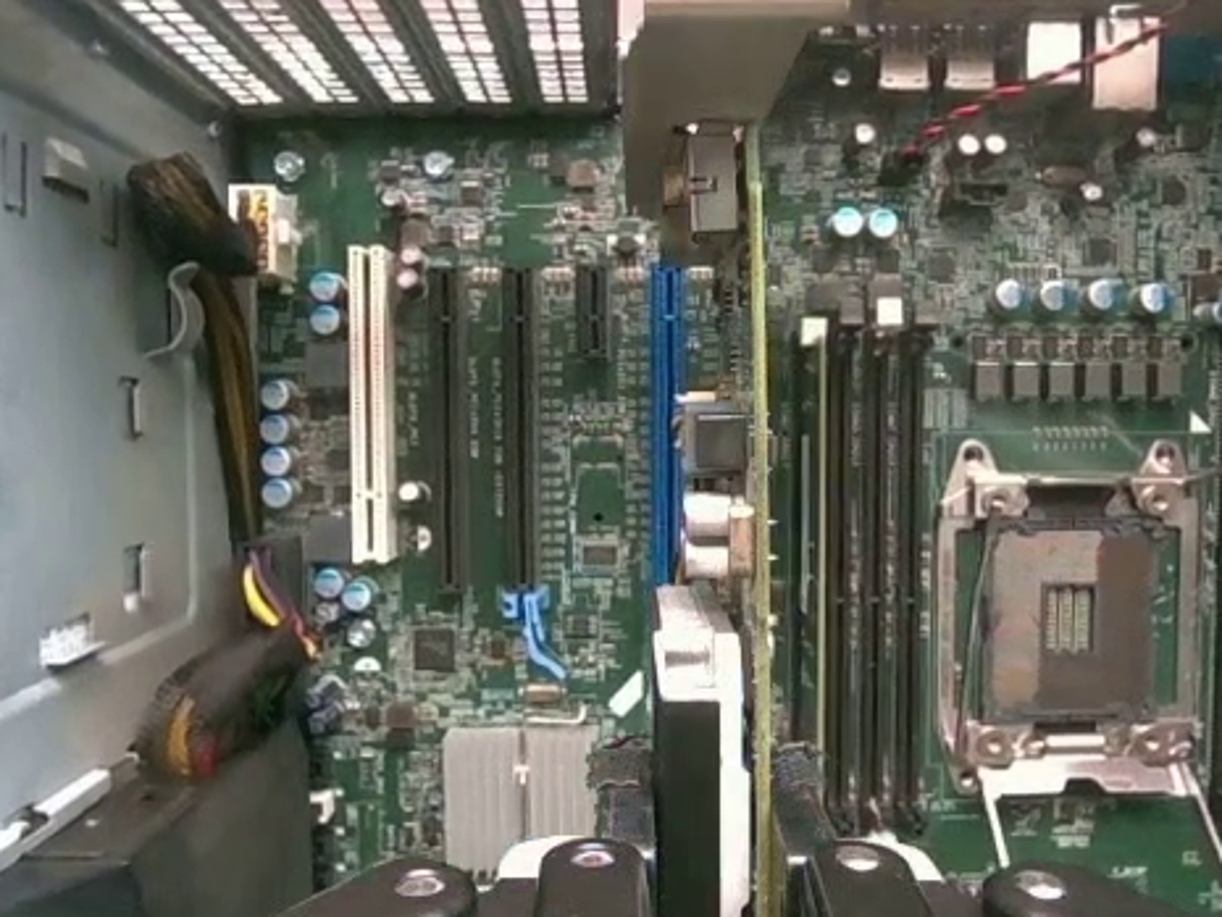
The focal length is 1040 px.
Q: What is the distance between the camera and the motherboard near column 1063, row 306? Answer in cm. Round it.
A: about 29 centimeters
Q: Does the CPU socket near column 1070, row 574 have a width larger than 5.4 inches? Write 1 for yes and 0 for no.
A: 0
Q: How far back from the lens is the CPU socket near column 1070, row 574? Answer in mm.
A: about 296 millimeters
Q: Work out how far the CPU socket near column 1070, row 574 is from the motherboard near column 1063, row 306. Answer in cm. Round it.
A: about 8 centimeters
